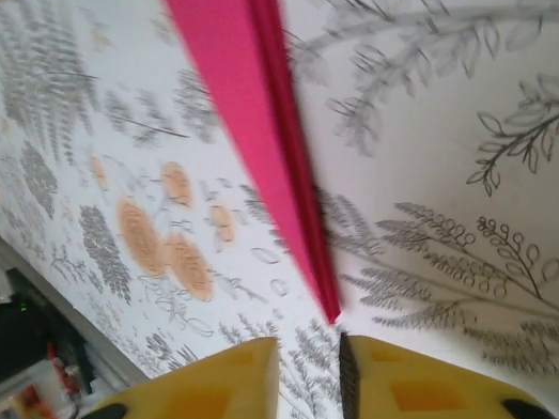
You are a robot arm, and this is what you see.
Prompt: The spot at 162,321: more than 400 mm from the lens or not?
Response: No.

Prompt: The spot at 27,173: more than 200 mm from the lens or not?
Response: Yes.

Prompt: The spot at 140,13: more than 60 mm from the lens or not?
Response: Yes.

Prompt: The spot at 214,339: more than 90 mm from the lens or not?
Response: Yes.

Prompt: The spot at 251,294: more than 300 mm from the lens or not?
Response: No.

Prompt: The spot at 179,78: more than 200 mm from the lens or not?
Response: No.

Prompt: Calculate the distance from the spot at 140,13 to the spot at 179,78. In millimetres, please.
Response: 26

